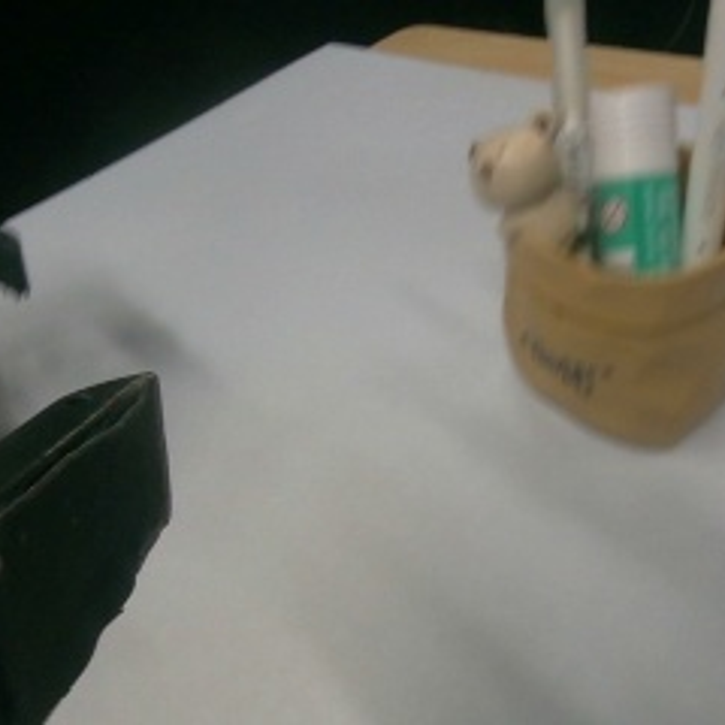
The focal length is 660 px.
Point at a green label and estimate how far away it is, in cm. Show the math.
Pixel: (635, 203)
Edges: (596, 226), (678, 222)
Size in the image = sqrt((678 - 596)^2 + (226 - 222)^2) = 82 px
Physical size ≈ 2.4 cm
Depth = focal length * physical size / size in the image = 660 * 2.4 / 82 = 19.3 cm
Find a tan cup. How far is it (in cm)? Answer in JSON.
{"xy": [629, 345], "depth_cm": 19.0}
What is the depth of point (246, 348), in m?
0.32
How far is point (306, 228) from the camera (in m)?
0.38
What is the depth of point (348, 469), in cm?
24.9
